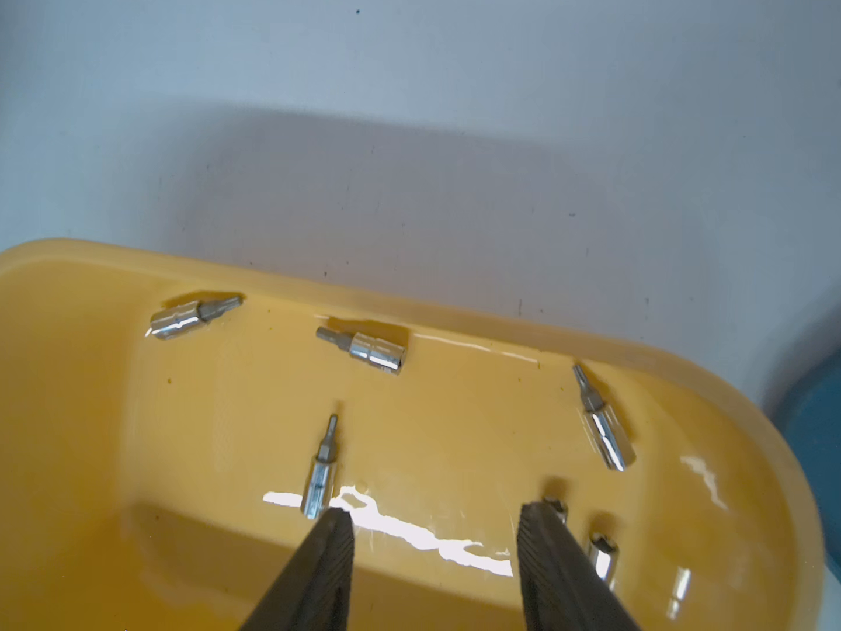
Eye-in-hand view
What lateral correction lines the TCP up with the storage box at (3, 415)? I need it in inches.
left 5.7 inches
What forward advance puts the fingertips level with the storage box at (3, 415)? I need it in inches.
1.7 inches
